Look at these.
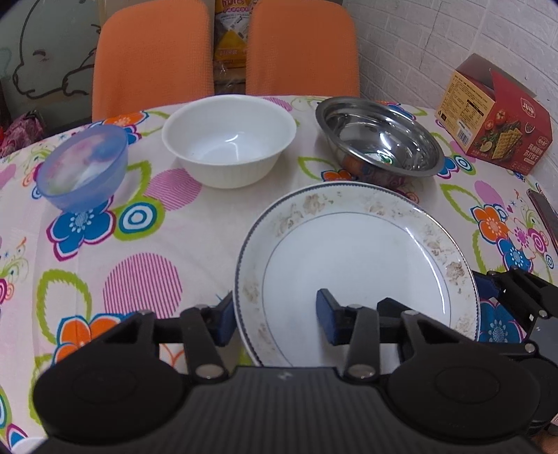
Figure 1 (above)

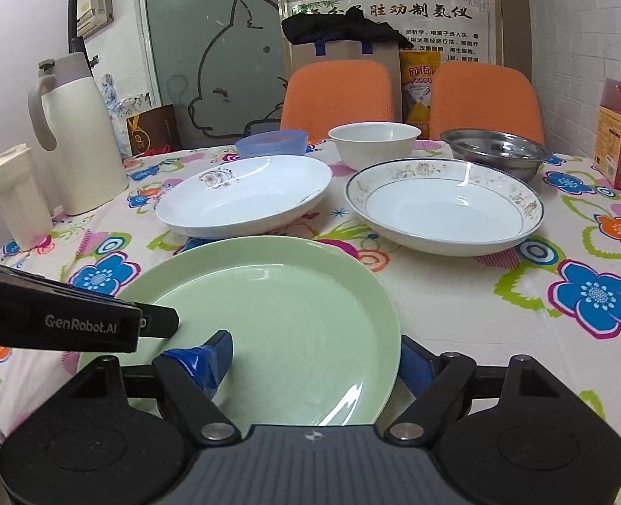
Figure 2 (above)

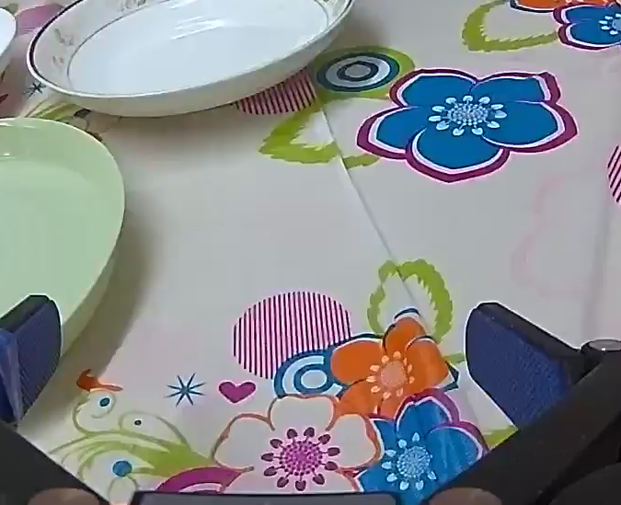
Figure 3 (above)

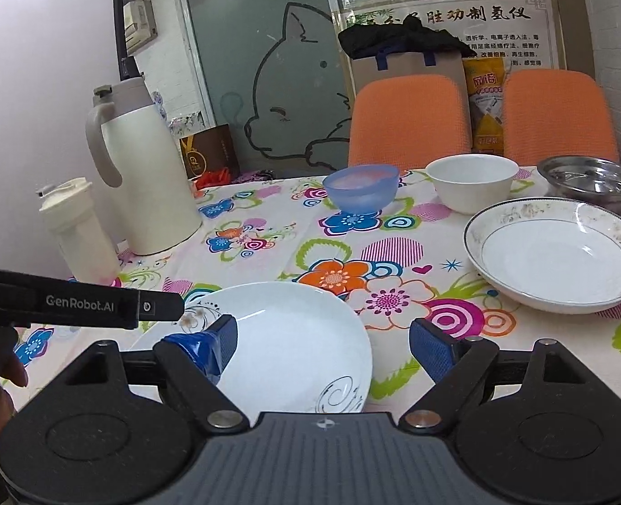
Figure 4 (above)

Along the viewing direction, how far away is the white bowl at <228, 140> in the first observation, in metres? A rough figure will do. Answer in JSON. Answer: {"value_m": 0.24}
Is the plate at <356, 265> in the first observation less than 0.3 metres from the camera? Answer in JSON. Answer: {"value": true}
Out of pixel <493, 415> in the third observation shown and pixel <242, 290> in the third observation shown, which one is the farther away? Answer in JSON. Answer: {"value": "pixel <242, 290> in the third observation shown"}
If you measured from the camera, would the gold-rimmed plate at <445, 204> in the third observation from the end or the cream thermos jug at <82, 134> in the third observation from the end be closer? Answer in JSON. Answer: {"value": "gold-rimmed plate"}
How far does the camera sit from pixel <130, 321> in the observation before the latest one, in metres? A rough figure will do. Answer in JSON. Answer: {"value_m": 0.22}
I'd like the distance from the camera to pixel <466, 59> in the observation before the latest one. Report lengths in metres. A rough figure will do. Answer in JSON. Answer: {"value_m": 0.31}
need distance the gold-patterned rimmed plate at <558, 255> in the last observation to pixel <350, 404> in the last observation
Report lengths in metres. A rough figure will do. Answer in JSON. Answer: {"value_m": 0.24}
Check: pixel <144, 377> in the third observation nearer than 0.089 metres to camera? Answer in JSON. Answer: {"value": false}
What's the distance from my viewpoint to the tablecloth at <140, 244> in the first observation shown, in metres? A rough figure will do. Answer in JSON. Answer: {"value_m": 0.18}
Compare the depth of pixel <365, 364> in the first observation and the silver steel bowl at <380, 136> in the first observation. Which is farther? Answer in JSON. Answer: {"value": "silver steel bowl at <380, 136> in the first observation"}
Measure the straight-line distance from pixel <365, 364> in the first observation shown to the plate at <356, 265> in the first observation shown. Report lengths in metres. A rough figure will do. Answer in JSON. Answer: {"value_m": 0.12}
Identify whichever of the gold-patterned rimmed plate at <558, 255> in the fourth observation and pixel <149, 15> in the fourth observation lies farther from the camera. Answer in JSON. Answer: {"value": "pixel <149, 15> in the fourth observation"}
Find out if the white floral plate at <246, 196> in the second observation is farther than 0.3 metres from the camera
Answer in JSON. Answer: {"value": true}
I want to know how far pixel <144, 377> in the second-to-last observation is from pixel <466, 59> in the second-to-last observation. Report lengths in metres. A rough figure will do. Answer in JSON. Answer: {"value_m": 0.21}
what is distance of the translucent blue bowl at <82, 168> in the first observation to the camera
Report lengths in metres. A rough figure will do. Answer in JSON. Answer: {"value_m": 0.21}
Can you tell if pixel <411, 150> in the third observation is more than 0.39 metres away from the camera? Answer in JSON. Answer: {"value": false}
